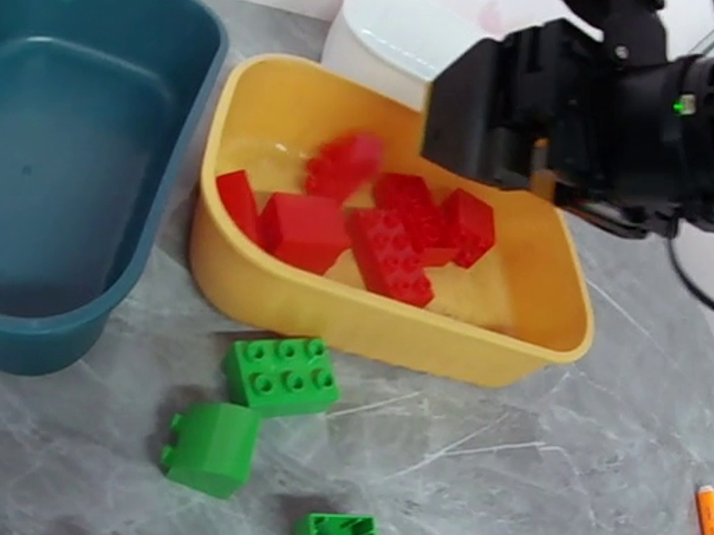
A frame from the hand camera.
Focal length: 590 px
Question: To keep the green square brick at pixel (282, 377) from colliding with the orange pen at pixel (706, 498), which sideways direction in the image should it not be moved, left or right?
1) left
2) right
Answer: 2

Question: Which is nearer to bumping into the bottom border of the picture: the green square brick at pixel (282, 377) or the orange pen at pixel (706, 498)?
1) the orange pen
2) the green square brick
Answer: 1

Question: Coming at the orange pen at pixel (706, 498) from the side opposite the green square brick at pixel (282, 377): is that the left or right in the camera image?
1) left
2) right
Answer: 2

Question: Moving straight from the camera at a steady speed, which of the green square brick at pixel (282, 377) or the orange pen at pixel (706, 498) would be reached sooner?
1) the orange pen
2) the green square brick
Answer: 2

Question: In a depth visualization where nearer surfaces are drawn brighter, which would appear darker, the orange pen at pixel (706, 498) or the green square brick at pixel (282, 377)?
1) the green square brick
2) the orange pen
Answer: 2

